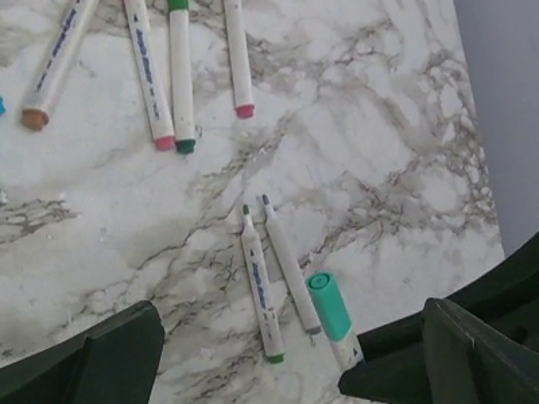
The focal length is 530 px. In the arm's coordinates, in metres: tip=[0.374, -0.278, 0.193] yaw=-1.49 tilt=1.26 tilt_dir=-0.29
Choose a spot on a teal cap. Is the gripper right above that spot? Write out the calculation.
Teal cap: at (329, 305)
Going straight down, the gripper lands at: (42, 334)
Offset right in the image ≈ 0.057 m
Offset up in the image ≈ 0.008 m
Image right, in the arm's axes = (cos(yaw), sin(yaw)) = (cos(-1.49), sin(-1.49)) = (0.081, -0.997)
Image up, in the arm's axes = (-sin(yaw), cos(yaw)) = (0.997, 0.081)
Move = offset right × image right + offset up × image up = 0.057 × (0.081, -0.997) + 0.008 × (0.997, 0.081) = (0.013, -0.056) m
Target = tip + move = (0.374, -0.278) + (0.013, -0.056) = (0.387, -0.334) m
Length of the move = √(0.013² + (-0.056)²) = 0.057 m
Lined up (within 0.02 m)? 0.057 ≥ 0.02, so no
